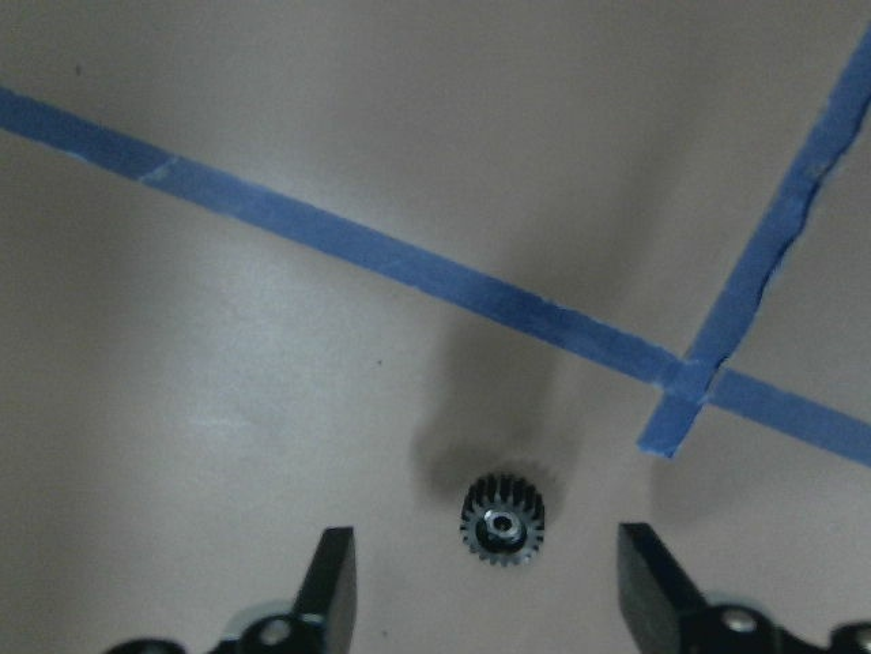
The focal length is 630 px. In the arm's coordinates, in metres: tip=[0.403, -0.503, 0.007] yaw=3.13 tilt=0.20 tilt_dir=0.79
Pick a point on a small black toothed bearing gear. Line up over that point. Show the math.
Small black toothed bearing gear: pixel (504, 507)
Spot straight below the gripper: (485, 545)
Offset right in the picture ≈ 0.005 m
Offset up in the picture ≈ 0.011 m
Picture right, in the arm's axes = (cos(yaw), sin(yaw)) = (cos(3.13), sin(3.13)) = (-1.000, 0.012)
Picture up, in the arm's axes = (-sin(yaw), cos(yaw)) = (-0.012, -1.000)
Move = offset right × picture right + offset up × picture up = 0.005 × (-1.000, 0.012) + 0.011 × (-0.012, -1.000) = (-0.005, -0.011) m
Goal = tip + move = (0.403, -0.503) + (-0.005, -0.011) = (0.398, -0.514) m
Length of the move = √((-0.005)² + (-0.011)²) = 0.012 m
Lined up already (within 0.02 m)? 0.012 < 0.02, so yes
